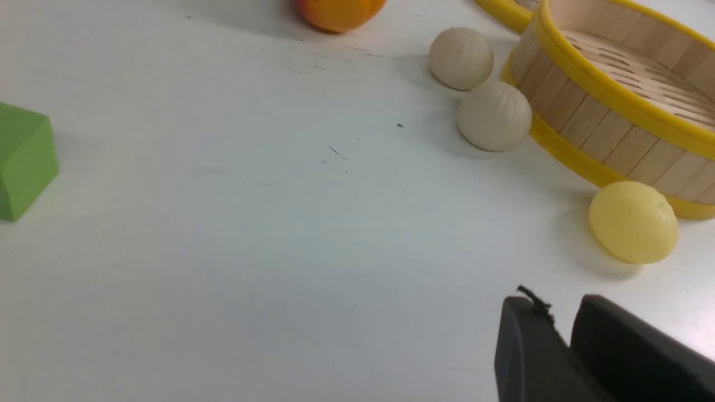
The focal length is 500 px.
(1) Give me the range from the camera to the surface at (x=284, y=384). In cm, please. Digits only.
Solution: 20.2
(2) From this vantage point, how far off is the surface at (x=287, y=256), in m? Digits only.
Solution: 0.245
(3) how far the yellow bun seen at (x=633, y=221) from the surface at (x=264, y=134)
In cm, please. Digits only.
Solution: 22.3
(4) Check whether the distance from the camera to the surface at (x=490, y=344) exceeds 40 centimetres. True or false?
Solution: False.
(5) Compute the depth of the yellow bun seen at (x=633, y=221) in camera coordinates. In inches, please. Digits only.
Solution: 11.7
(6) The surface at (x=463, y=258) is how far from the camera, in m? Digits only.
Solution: 0.277
